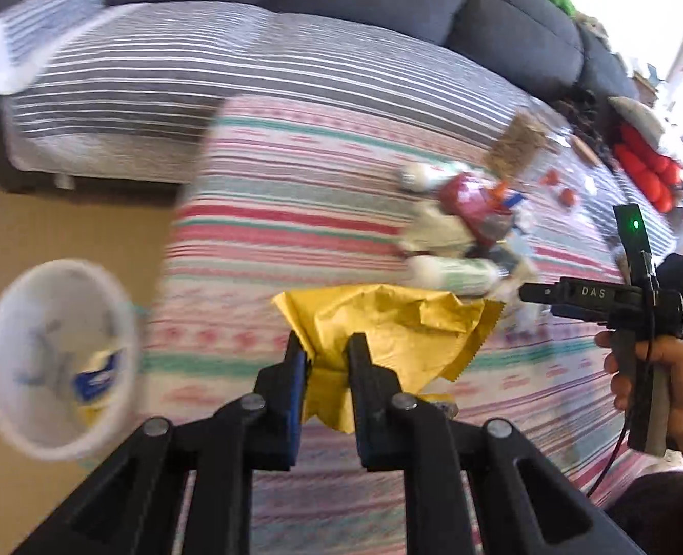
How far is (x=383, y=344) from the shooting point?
0.459 feet

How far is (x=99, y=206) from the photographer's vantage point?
0.58 metres

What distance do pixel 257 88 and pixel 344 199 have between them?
0.26 metres

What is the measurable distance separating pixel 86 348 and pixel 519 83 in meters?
1.33

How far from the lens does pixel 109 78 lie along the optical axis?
34.1 centimetres

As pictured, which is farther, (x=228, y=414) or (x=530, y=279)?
(x=530, y=279)

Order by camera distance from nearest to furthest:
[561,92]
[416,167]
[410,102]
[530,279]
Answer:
[530,279]
[416,167]
[410,102]
[561,92]

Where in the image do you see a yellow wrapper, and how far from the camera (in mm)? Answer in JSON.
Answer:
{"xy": [392, 331], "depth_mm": 143}

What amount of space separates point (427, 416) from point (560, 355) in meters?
0.33

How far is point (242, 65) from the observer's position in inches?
15.53

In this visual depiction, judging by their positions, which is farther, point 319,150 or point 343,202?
point 319,150

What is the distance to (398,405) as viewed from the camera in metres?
0.08

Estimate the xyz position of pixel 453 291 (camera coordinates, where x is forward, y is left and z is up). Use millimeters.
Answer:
(268, -99, -13)

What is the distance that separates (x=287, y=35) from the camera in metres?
0.51

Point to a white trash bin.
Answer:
(58, 357)

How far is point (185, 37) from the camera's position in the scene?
37.9 cm

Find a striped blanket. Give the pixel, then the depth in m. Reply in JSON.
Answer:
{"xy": [238, 64], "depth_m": 0.393}

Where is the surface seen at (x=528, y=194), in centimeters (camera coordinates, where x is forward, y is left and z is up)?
(47.4, -33.2, 14.3)

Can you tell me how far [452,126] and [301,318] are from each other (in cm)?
49.9

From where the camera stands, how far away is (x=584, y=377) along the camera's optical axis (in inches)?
11.30
